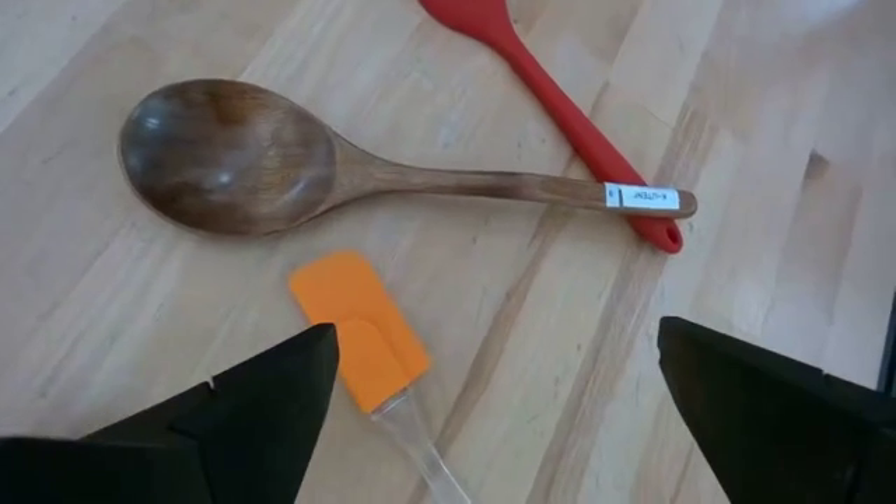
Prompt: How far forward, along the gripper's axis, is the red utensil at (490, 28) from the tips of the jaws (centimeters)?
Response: The red utensil at (490, 28): 14.0 centimeters.

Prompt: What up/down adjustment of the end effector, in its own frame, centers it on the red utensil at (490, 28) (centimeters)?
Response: The gripper's vertical error to the red utensil at (490, 28), expressed in its own frame, is 8.4 centimeters up.

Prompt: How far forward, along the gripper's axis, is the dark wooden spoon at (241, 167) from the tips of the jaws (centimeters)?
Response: The dark wooden spoon at (241, 167): 5.5 centimeters.

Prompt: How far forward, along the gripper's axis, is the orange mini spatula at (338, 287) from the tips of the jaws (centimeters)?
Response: The orange mini spatula at (338, 287): 6.2 centimeters.

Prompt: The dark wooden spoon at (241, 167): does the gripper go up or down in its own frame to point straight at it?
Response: In the gripper's own frame, the vertical direction toward the dark wooden spoon at (241, 167) is up.

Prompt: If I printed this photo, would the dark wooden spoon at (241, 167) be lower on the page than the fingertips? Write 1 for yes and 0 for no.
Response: 0.

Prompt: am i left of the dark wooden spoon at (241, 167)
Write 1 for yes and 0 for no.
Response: 0

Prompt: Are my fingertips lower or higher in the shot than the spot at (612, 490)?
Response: In the shot, the fingertips appear higher than the spot at (612, 490).

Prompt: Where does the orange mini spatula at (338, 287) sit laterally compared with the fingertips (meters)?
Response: Roughly 0.054 meters left for the orange mini spatula at (338, 287).

